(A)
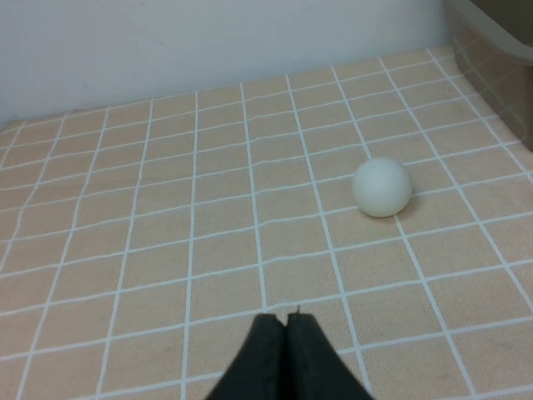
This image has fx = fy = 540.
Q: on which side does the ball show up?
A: right
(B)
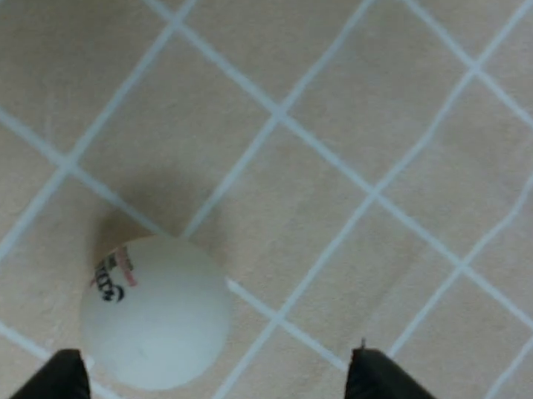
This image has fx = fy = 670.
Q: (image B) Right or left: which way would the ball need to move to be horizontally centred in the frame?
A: right
